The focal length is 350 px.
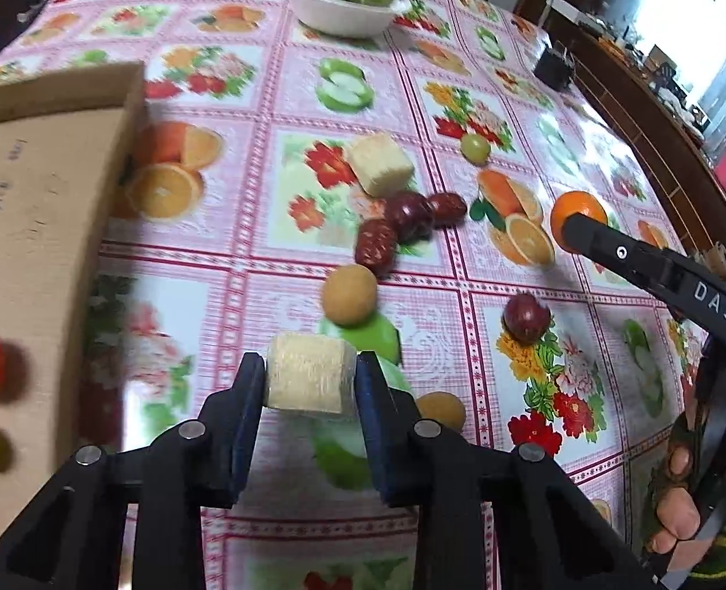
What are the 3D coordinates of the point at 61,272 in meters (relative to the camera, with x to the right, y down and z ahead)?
(-0.146, -0.008, 0.126)

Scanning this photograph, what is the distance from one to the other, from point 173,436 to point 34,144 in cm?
23.9

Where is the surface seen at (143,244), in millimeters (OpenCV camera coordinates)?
(-110, -24, 152)

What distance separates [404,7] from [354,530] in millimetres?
438

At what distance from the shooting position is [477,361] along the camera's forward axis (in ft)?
0.59

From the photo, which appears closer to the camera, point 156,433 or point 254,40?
point 156,433

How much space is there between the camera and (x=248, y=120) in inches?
8.37

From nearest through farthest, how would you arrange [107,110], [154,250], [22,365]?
[22,365] → [154,250] → [107,110]

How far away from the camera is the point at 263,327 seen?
0.508 feet

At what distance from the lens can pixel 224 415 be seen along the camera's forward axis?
8.2 cm

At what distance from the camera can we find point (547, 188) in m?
0.28

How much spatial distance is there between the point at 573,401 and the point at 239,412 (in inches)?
7.67

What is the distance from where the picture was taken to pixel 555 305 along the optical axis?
0.710ft

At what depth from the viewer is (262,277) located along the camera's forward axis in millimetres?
166

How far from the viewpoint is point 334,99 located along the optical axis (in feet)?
0.81

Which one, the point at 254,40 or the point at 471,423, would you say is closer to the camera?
the point at 471,423

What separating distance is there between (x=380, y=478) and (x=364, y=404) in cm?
2.7

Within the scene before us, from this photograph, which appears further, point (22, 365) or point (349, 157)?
point (349, 157)

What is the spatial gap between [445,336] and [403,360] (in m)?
0.03

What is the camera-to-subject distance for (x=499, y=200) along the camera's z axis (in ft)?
0.81

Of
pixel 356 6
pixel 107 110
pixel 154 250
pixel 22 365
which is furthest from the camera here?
pixel 356 6

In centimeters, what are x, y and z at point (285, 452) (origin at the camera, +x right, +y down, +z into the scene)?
(-3.0, 6.6, 13.3)

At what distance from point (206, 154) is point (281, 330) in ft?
0.40
